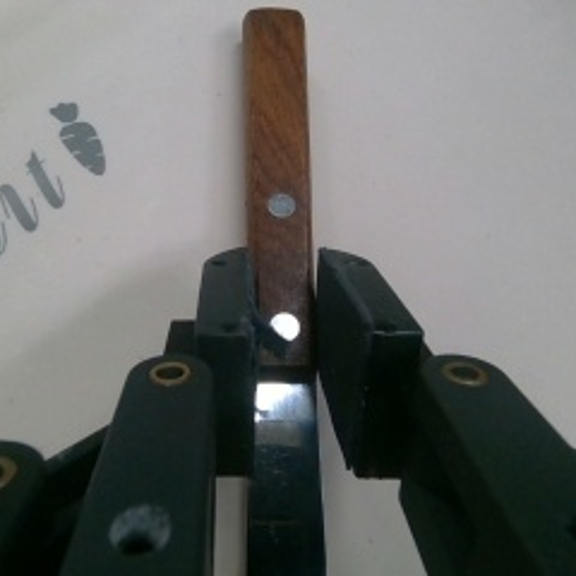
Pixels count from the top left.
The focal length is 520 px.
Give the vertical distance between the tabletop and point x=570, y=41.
0 centimetres

